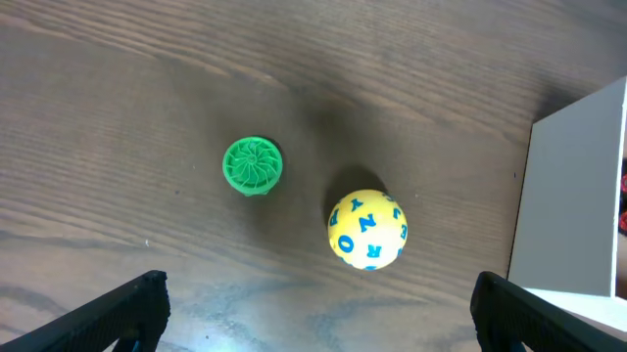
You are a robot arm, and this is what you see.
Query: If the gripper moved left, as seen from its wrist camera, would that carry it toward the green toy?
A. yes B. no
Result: A.
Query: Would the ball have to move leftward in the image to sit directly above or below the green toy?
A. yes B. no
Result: A.
